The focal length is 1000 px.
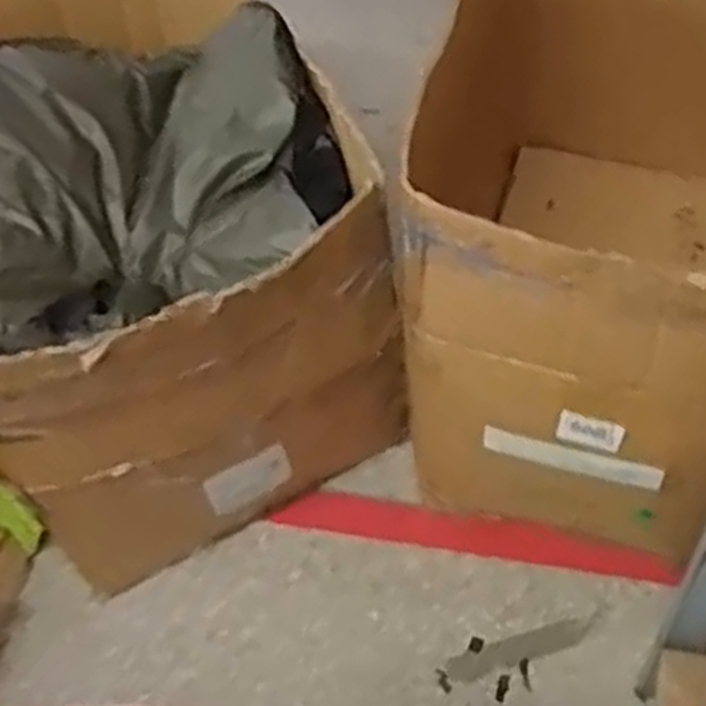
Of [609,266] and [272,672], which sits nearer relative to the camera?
[609,266]

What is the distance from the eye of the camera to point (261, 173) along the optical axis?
1098mm

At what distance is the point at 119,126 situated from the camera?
120.5 cm

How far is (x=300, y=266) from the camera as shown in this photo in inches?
39.09

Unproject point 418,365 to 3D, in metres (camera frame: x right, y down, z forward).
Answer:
(0.075, 0.013, 1.115)

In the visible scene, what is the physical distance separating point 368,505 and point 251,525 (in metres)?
0.16

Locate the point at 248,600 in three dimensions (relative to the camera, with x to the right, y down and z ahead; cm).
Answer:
(-12.4, 30.8, 131.9)

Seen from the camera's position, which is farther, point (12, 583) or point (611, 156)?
point (611, 156)

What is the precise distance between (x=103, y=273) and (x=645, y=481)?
63.2cm

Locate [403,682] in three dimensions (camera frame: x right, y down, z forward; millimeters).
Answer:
(68, 403, 1264)

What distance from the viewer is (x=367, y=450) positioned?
1368 mm

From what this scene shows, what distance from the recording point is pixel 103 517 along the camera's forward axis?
1.30m

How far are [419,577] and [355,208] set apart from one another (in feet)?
1.80

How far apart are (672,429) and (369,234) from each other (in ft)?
1.24

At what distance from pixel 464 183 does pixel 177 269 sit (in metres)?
0.62

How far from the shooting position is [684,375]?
95.0 cm

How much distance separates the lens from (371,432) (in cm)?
134.0

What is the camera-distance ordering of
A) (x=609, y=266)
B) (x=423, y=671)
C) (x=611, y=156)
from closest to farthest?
(x=609, y=266), (x=423, y=671), (x=611, y=156)

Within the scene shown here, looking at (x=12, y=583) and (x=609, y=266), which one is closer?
(x=609, y=266)

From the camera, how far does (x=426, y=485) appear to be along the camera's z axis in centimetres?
135.4

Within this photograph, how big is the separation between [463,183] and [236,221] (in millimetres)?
597

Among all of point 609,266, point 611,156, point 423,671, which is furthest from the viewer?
point 611,156

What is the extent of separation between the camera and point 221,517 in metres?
1.31
